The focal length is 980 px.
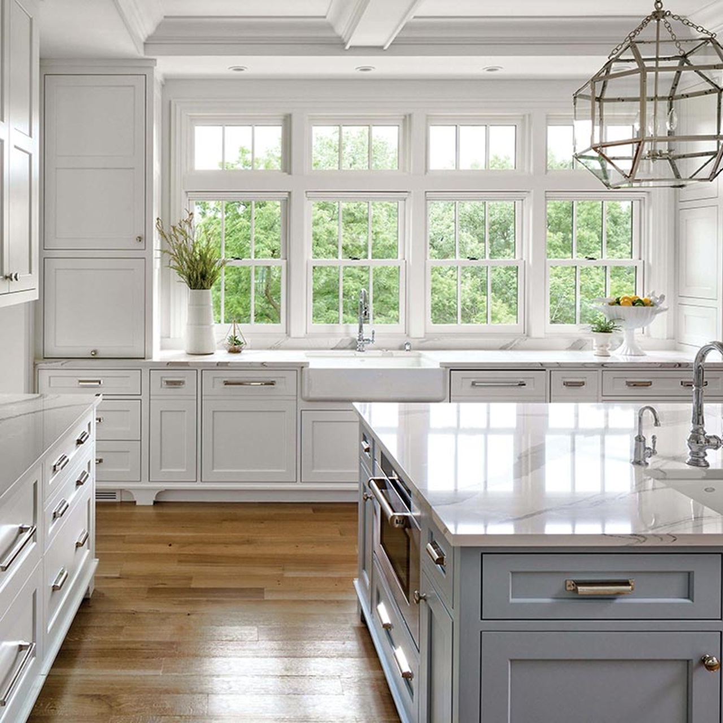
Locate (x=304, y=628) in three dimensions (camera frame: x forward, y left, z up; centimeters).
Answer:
(372, 22, -101)

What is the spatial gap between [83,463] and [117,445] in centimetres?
180

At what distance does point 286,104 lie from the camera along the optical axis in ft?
20.2

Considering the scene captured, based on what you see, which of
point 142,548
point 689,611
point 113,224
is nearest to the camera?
point 689,611

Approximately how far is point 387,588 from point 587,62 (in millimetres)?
3702

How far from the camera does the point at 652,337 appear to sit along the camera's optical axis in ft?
20.9

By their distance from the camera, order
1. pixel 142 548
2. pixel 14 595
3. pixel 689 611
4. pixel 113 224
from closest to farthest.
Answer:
1. pixel 689 611
2. pixel 14 595
3. pixel 142 548
4. pixel 113 224

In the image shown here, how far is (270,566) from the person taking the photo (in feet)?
14.8

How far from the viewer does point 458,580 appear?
200 cm

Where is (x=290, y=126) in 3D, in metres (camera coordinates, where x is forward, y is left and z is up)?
(6.20, 0.45, 1.48)

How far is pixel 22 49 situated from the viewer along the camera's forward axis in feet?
13.0

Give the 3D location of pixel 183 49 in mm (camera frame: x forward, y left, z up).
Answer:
(5453, 987, 1729)

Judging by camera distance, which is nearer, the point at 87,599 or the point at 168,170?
the point at 87,599

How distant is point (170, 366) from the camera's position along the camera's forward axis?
5.58 m

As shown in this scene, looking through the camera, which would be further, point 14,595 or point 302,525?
point 302,525

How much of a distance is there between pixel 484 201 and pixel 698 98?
422 centimetres

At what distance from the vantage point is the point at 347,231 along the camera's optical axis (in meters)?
6.33

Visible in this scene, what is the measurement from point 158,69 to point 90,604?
3232 millimetres

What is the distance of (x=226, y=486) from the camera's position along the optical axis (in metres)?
5.68

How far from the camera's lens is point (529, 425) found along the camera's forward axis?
3.39 meters

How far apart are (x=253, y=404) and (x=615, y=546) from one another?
386cm

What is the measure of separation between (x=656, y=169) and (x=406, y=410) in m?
1.73

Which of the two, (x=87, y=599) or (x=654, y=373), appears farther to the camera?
(x=654, y=373)
